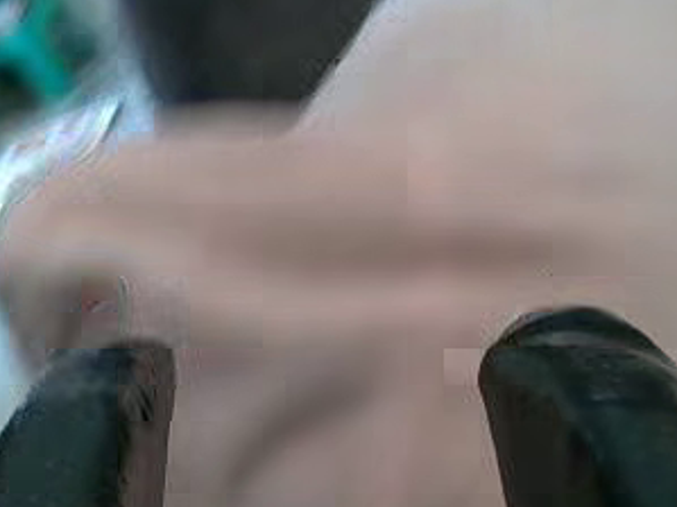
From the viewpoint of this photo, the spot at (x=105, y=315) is 21 cm away.
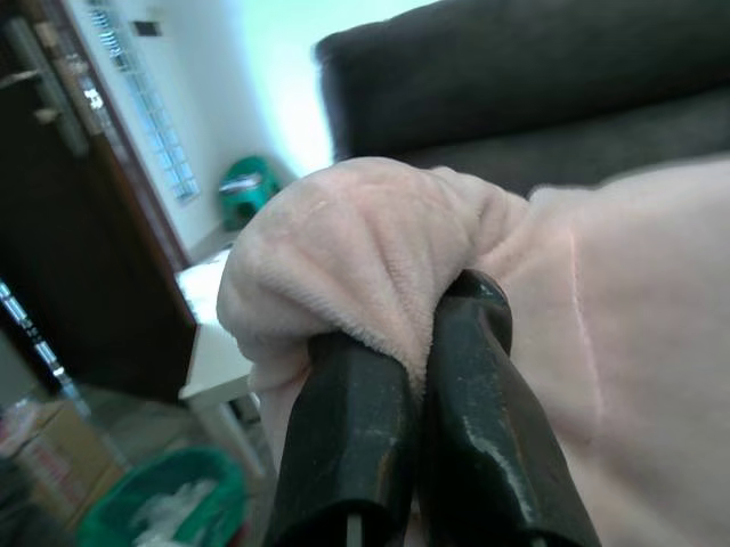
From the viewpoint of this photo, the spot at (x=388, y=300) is 7 cm away.
